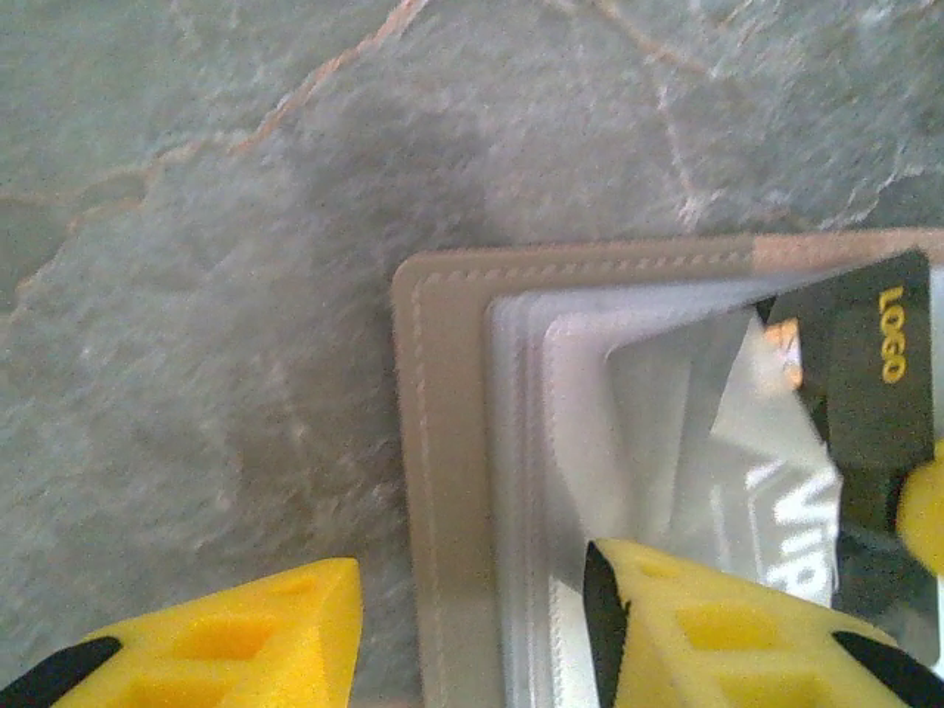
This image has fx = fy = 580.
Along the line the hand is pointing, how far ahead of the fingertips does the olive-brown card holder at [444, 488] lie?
1.2 cm
